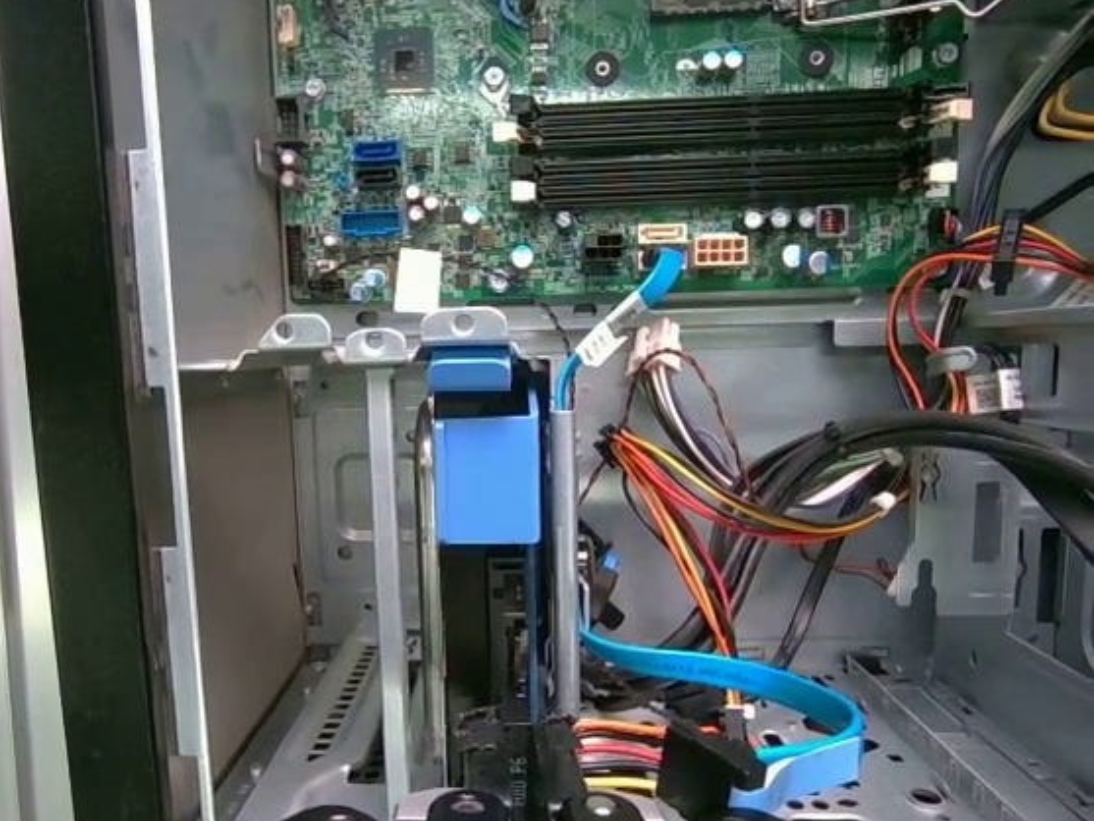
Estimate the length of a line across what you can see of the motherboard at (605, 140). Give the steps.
True size ≈ 23.5 cm
Edge pixels: (273, 140), (953, 140)
Apparent size = 953 - 273 = 680 px
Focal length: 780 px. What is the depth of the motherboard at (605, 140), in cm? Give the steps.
Depth = focal length · true size / apparent size = 780 · 23.5 / 680 = 27.0 cm
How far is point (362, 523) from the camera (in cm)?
32.3
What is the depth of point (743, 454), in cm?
30.4
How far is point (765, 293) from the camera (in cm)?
29.1
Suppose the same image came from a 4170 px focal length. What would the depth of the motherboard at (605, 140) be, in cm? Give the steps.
Depth = focal length · true size / apparent size = 4170 · 23.5 / 680 = 144.1 cm
